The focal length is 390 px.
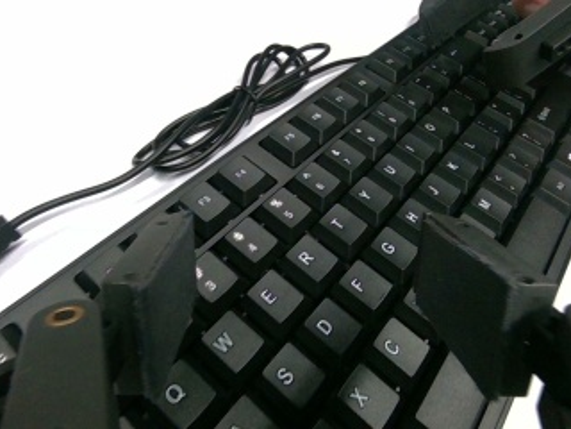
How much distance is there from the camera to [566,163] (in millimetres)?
181

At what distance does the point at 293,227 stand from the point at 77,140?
4.46 inches

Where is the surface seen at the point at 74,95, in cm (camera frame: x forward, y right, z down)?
(19.3, -10.8, -6.0)

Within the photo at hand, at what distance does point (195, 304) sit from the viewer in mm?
117

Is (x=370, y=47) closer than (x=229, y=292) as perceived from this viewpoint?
No

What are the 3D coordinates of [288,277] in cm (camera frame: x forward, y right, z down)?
(13.0, 0.1, 2.1)

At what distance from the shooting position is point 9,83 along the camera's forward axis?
7.57 inches

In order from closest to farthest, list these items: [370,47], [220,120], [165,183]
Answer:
[165,183], [220,120], [370,47]

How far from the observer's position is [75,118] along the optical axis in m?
0.18

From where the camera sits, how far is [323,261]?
0.429ft

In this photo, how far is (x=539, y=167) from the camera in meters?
0.18

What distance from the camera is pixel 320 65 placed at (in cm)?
23.3

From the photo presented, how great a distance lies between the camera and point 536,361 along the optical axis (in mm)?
68

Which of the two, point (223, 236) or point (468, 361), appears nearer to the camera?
point (468, 361)

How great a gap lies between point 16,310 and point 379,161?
138 mm

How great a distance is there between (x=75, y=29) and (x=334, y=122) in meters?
0.17

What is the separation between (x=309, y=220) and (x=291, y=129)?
4.5 centimetres
